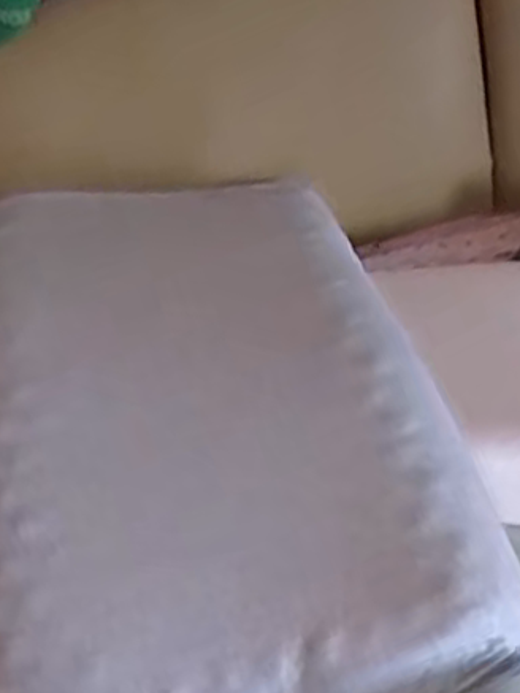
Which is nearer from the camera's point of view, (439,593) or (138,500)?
(439,593)

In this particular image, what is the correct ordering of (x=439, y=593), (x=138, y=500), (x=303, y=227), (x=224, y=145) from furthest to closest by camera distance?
(x=224, y=145) > (x=303, y=227) > (x=138, y=500) > (x=439, y=593)

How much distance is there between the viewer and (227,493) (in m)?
0.687

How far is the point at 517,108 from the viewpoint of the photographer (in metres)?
1.129

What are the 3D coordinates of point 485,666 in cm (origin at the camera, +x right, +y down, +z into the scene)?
(14.0, 19.9, 63.7)

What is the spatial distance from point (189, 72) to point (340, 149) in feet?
0.646

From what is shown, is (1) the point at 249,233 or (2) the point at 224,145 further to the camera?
(2) the point at 224,145

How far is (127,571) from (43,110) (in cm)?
52.0

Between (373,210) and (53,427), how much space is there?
22.74 inches

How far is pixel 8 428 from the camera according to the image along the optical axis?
719 mm

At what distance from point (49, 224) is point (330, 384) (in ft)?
1.124

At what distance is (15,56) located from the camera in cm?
96.3

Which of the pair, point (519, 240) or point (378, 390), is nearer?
point (378, 390)

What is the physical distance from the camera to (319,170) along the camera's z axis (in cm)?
113.4

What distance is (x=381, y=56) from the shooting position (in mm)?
1043

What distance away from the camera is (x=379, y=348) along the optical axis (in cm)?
76.1

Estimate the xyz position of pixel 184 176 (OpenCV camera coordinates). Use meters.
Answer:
(-0.078, -0.177, 1.112)

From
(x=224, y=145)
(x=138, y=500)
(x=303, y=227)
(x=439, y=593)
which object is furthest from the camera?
(x=224, y=145)

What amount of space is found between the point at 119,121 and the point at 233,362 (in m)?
0.375

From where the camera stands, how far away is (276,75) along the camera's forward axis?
1.030 metres

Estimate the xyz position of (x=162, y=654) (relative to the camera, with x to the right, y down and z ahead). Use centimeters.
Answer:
(-5.8, 18.3, 62.7)

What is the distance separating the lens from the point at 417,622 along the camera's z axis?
61.5 cm

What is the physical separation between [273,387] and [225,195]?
32.5 centimetres
